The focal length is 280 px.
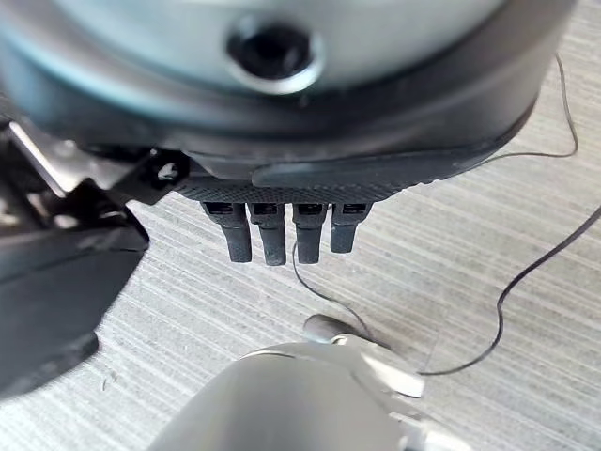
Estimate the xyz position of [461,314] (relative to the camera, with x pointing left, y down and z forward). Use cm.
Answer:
(-30.5, 14.9, 53.5)

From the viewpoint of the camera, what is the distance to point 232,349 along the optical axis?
590mm

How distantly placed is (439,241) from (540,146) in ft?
0.90

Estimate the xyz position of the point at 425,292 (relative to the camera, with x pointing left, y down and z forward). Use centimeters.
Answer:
(-24.4, 11.2, 54.9)

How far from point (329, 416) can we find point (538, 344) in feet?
1.79

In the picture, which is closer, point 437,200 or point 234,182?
point 234,182

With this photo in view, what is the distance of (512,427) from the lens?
50.3 cm

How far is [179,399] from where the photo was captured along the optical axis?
0.59m

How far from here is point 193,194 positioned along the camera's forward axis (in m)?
0.08

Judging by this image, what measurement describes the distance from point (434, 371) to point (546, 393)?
0.19 m

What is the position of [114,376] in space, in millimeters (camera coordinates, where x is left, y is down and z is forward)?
(409, 311, 624)

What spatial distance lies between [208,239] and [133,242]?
1.880 feet

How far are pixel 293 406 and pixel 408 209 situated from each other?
19.10 inches

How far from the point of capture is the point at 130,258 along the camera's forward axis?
0.07m

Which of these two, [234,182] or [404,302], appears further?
[404,302]

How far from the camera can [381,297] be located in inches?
22.05

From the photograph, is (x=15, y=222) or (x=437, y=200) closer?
(x=15, y=222)

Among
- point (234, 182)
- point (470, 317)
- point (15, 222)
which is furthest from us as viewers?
point (470, 317)

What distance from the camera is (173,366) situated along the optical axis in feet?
1.98

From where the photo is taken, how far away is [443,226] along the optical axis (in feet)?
1.83

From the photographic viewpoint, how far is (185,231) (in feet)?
2.09

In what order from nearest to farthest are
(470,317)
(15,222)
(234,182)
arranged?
1. (15,222)
2. (234,182)
3. (470,317)

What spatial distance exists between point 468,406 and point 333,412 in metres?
0.50
